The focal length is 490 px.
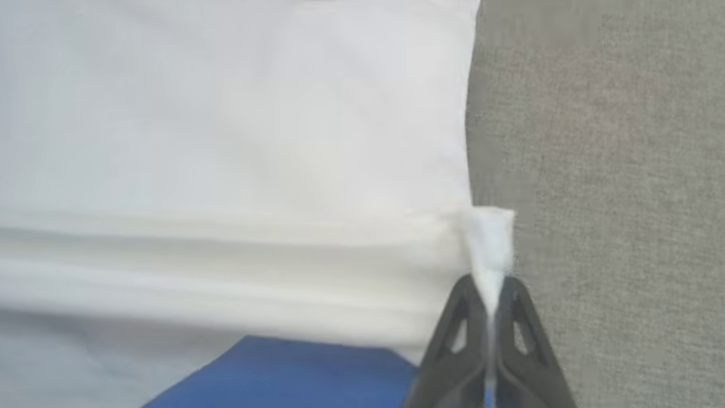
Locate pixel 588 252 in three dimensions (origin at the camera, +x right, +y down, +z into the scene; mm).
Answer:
(85, 18, 174)

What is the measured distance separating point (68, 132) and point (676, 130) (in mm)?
237

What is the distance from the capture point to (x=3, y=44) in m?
0.225

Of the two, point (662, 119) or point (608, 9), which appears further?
point (608, 9)

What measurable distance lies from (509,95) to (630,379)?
0.132 m

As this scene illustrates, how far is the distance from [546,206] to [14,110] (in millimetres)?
204

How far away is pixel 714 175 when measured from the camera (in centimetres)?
17.9

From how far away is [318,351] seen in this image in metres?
0.181

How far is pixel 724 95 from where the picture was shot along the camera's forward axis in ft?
0.653

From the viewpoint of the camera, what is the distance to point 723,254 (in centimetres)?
16.2

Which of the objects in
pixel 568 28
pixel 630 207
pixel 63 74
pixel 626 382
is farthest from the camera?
pixel 568 28

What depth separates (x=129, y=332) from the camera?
193 millimetres

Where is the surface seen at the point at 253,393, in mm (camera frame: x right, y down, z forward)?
(-37, 66, 179)

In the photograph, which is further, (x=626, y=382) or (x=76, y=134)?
(x=76, y=134)

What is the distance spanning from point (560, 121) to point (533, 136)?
0.015 m

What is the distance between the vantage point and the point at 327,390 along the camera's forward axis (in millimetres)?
172

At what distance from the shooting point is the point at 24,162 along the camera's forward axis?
203 mm

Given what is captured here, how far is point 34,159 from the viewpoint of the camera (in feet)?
0.664

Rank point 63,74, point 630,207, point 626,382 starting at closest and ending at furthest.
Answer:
point 626,382 → point 630,207 → point 63,74

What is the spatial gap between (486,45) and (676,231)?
4.98 inches

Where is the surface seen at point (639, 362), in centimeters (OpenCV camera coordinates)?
(9.4, 5.4, 15.1)

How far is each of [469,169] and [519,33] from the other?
8.7 cm

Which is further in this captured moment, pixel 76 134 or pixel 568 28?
pixel 568 28
